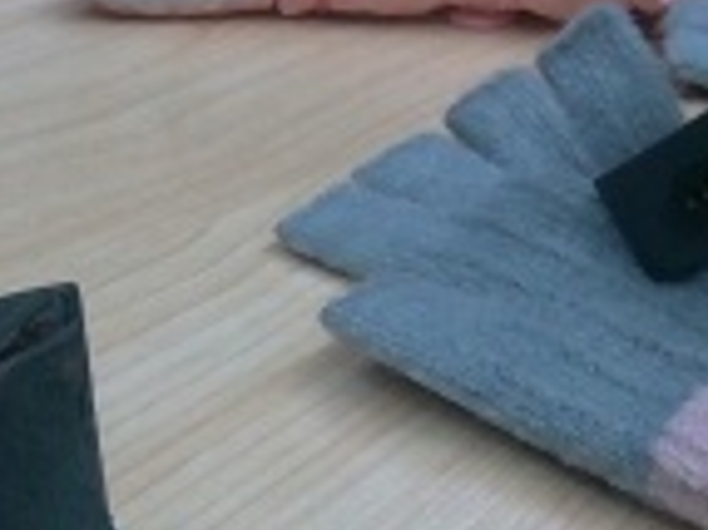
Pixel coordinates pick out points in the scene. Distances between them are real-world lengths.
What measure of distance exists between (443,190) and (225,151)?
0.065 meters

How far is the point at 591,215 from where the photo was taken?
0.218m

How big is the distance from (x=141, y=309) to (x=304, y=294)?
32mm

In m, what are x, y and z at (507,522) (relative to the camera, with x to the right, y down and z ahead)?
(0.024, 0.041, 0.167)

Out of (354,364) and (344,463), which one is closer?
(344,463)

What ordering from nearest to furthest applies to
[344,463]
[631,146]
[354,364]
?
[344,463]
[354,364]
[631,146]

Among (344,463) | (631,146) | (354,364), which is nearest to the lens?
(344,463)

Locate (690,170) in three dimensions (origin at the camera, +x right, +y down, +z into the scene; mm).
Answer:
(60, -17, 186)

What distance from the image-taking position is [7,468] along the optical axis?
0.269ft

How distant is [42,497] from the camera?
8.6cm

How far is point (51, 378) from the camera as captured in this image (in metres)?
0.088

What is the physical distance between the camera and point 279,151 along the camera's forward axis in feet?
0.893

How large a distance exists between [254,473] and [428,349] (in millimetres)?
35

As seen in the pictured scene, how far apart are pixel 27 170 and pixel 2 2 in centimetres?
11.6

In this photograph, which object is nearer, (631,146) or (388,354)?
(388,354)

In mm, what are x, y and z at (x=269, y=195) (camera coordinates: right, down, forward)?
(-18, -16, 254)

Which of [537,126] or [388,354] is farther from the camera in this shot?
[537,126]

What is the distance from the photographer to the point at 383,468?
0.588 ft

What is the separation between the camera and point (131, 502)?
0.178 metres

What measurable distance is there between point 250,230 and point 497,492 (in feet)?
0.310

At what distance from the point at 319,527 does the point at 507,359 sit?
1.66 inches

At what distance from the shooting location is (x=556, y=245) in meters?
0.210

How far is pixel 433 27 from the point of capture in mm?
333
